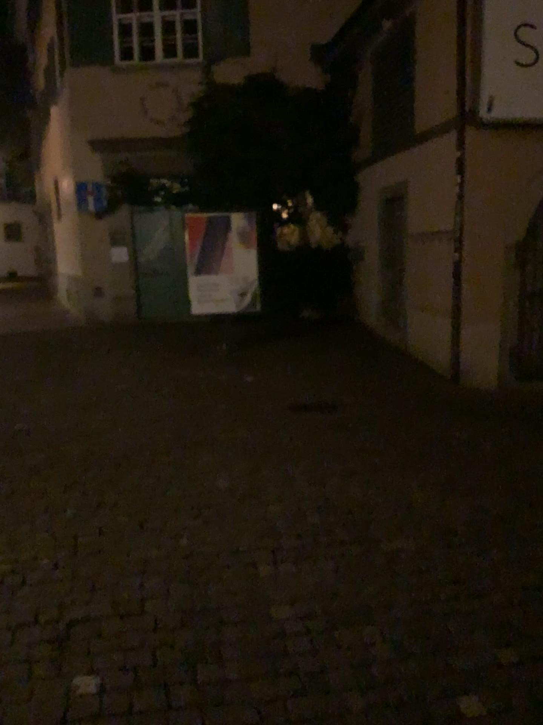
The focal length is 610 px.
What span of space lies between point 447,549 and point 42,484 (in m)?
2.46

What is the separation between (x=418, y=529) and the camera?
3.37 meters

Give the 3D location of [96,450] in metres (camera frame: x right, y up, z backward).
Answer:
(-1.28, -0.70, -4.50)

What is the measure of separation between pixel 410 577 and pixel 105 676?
4.72 feet

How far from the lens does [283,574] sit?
2865 millimetres

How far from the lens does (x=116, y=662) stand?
7.29ft

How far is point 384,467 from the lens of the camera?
4.31 meters

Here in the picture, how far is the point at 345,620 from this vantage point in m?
2.54

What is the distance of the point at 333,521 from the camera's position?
344cm

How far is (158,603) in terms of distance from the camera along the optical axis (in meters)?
2.60

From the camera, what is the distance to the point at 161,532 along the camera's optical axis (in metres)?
3.23

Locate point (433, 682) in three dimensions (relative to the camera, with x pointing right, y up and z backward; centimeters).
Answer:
(58, -117, -219)

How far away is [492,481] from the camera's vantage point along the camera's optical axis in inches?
160

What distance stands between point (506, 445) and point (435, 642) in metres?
2.73

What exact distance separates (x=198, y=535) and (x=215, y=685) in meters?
1.12

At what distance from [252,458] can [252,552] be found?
4.51 ft

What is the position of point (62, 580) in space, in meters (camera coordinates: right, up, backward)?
(-0.93, -1.01, -2.74)
